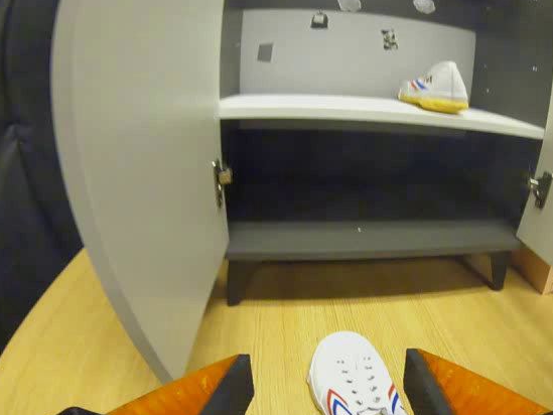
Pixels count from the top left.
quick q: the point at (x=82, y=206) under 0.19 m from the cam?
yes

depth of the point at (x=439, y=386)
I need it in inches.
3.7 in

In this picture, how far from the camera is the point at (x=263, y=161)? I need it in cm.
65.3 cm

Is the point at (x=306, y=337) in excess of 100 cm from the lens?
no

